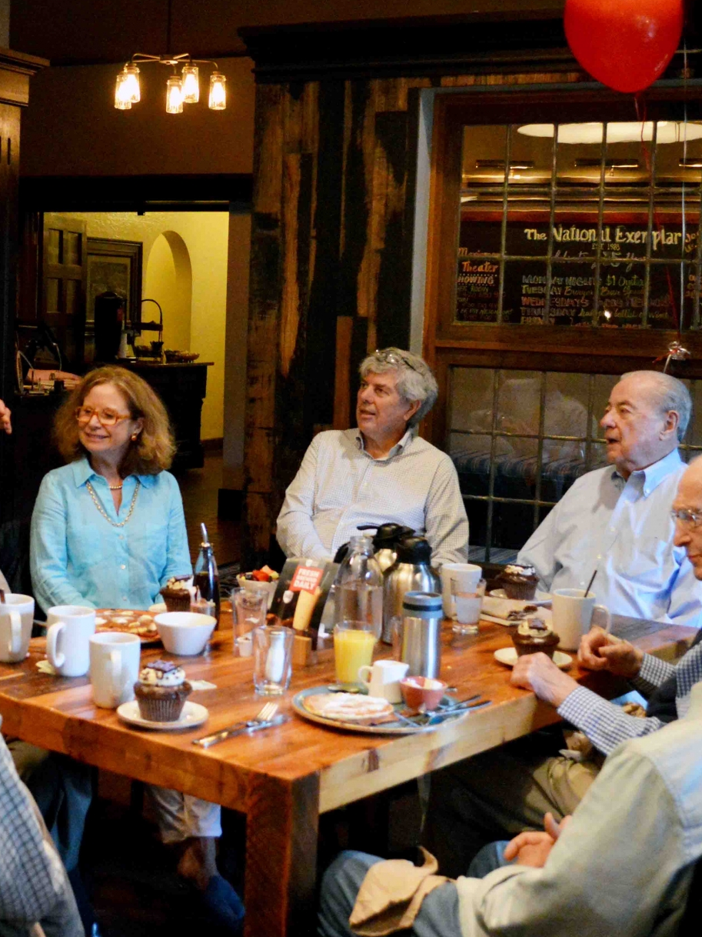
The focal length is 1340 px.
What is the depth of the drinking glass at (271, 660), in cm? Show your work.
Edges: (273, 625), (273, 695)
Actual size ≈ 13.5 cm
Size in the image = 695 − 625 = 70 px
Distance from the camera = focal length × actual size / size in the image = 1340 × 13.5 / 70 = 258.4 cm
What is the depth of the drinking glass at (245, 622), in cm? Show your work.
Edges: (245, 587), (250, 656)
Actual size ≈ 14.8 cm
Size in the image = √((250 − 245)² + (656 − 587)²) = 69 px
Distance from the camera = focal length × actual size / size in the image = 1340 × 14.8 / 69 = 287.4 cm
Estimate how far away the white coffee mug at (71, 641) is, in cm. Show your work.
Edges: (71, 604), (71, 677)
Actual size ≈ 14.3 cm
Size in the image = 677 − 604 = 73 px
Distance from the camera = focal length × actual size / size in the image = 1340 × 14.3 / 73 = 262.5 cm
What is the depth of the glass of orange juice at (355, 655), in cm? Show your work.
Edges: (355, 620), (355, 683)
Actual size ≈ 12.4 cm
Size in the image = 683 − 620 = 63 px
Distance from the camera = focal length × actual size / size in the image = 1340 × 12.4 / 63 = 263.7 cm
